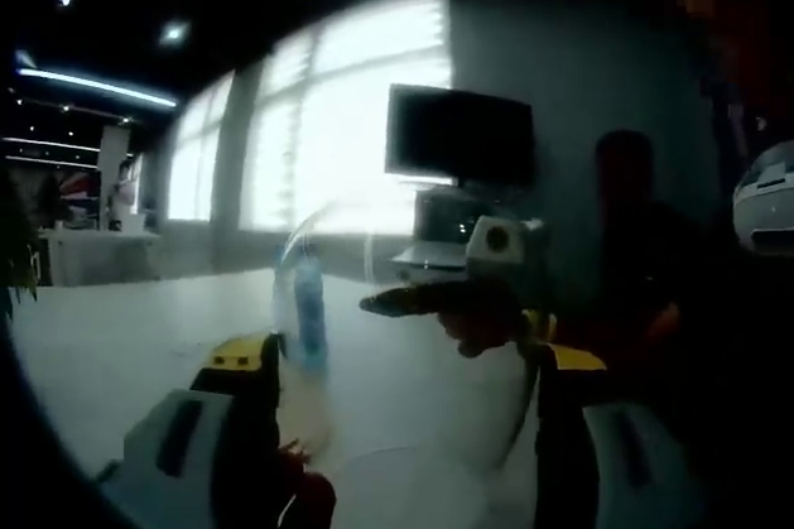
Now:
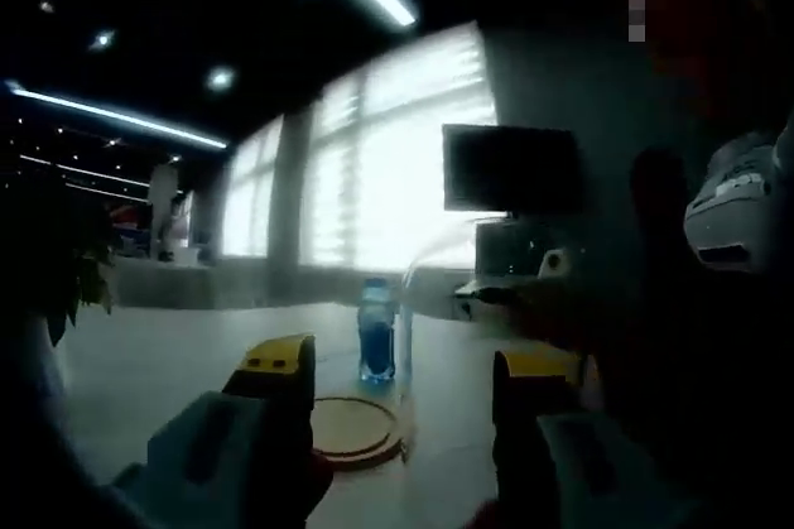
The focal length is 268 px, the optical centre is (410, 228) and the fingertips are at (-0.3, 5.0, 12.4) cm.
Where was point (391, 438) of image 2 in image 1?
[329, 434]
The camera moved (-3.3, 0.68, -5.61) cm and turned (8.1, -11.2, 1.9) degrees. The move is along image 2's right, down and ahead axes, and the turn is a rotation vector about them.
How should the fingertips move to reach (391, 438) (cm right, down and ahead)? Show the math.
Match in image 1: (329, 434)
Lens distortion: too large to triangulate
Estimated depth ≈ 25.2 cm
Right of the camera ≈ -2.3 cm
Down from the camera ≈ 25.8 cm
From the fingertips = (right, down, depth) - fingertips = (-2.3, 25.8, 25.2) - (-0.3, 5.0, 12.4) = (-2.0, 20.8, 12.8) cm
Between the fingers? no
